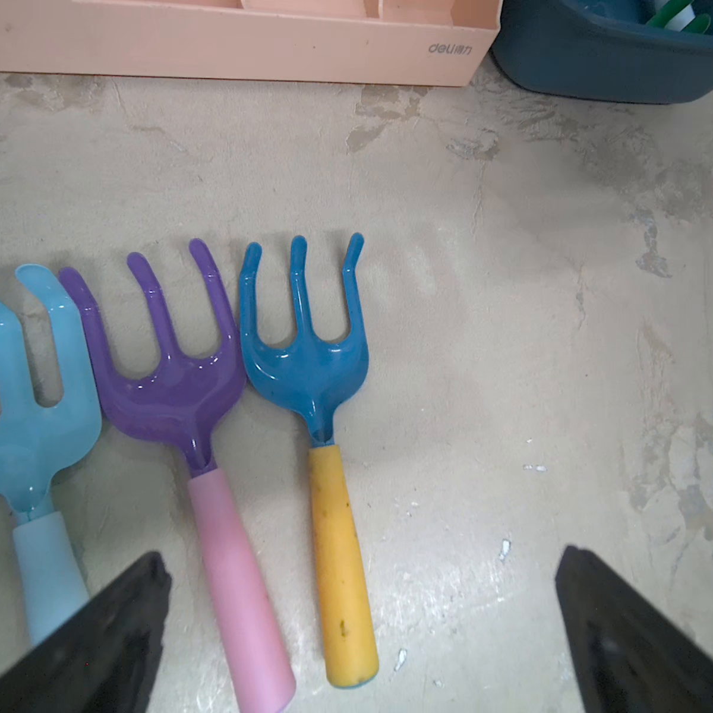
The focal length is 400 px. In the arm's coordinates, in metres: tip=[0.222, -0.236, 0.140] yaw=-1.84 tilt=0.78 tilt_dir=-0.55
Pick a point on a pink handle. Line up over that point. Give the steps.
Pink handle: pixel (251, 642)
Where the gripper would land: (312, 517)
Gap right in the picture ≈ -0.026 m
Gap up in the picture ≈ -0.046 m
Picture right, in the arm's axes = (cos(yaw), sin(yaw)) = (cos(-1.84), sin(-1.84)) = (-0.266, -0.964)
Picture up, in the arm's axes = (-sin(yaw), cos(yaw)) = (0.964, -0.266)
Move = gap right * picture right + gap up * picture up = -0.026 * (-0.266, -0.964) + (-0.046) * (0.964, -0.266) = (-0.037, 0.037) m
New position = tip + move = (0.222, -0.236) + (-0.037, 0.037) = (0.185, -0.199) m
Distance to move = sqrt((-0.037)^2 + 0.037^2) = 0.052 m
Lined up before moving (within 0.02 m)? 0.052 >= 0.02, so no
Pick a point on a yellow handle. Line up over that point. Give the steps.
Yellow handle: pixel (346, 615)
Where the gripper would land: (312, 517)
Gap right in the picture ≈ 0.017 m
Gap up in the picture ≈ -0.040 m
Picture right, in the arm's axes = (cos(yaw), sin(yaw)) = (cos(-1.84), sin(-1.84)) = (-0.266, -0.964)
Picture up, in the arm's axes = (-sin(yaw), cos(yaw)) = (0.964, -0.266)
Move = gap right * picture right + gap up * picture up = 0.017 * (-0.266, -0.964) + (-0.040) * (0.964, -0.266) = (-0.043, -0.006) m
New position = tip + move = (0.222, -0.236) + (-0.043, -0.006) = (0.179, -0.242) m
Distance to move = sqrt((-0.043)^2 + (-0.006)^2) = 0.043 m
Lined up before moving (within 0.02 m)? 0.043 >= 0.02, so no
